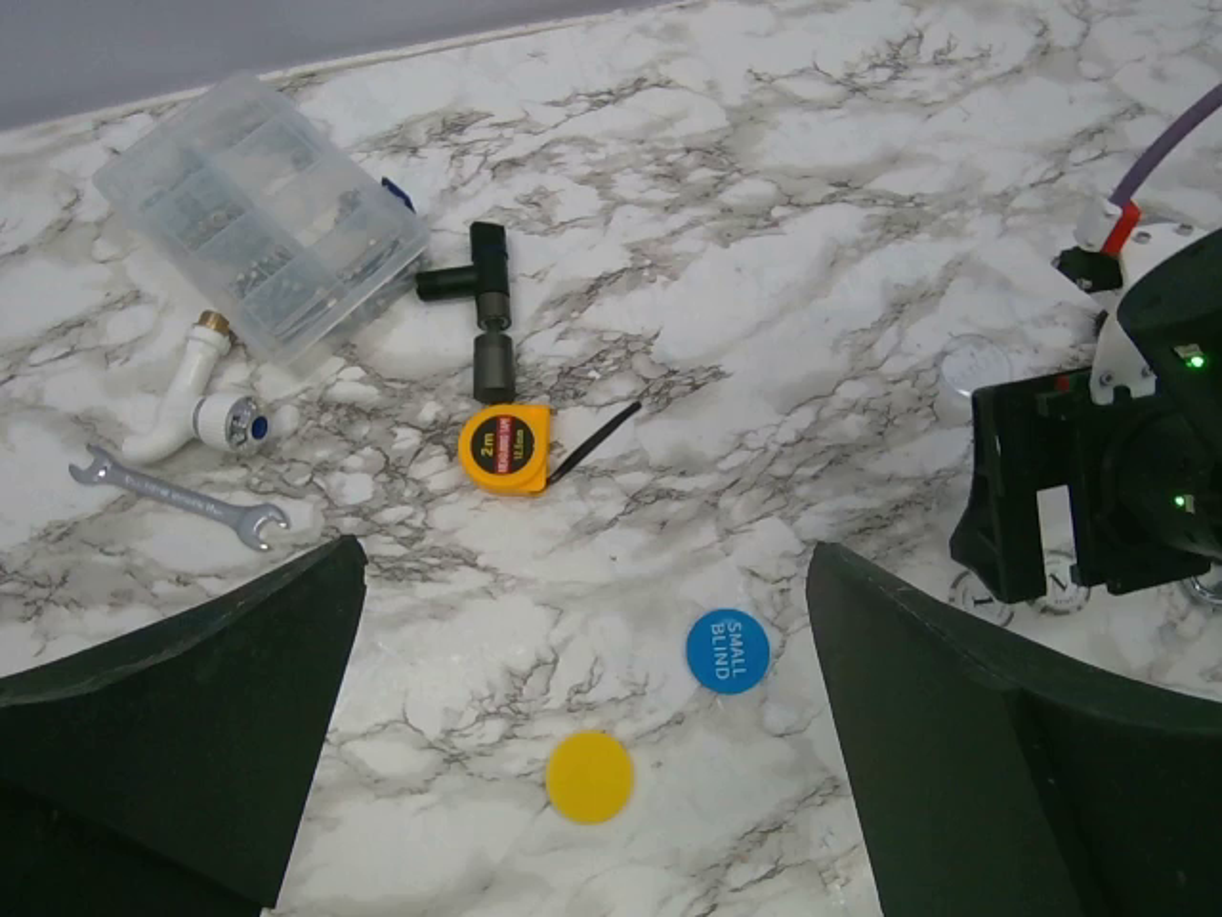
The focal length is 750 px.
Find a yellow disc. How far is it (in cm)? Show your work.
Position in the image: (592, 765)
Endpoints: (589, 732), (589, 822)
Size in pixels = 822 - 732 = 90 px
Actual size: about 4.8 cm
Depth = focal length * actual size / size in pixels = 750 * 4.8 / 90 = 40.0 cm
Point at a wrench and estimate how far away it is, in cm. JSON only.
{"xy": [243, 520], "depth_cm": 47.1}
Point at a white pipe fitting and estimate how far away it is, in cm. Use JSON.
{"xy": [226, 421], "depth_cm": 45.1}
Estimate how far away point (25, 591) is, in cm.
45.8
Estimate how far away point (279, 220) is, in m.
0.501
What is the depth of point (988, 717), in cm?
7.9
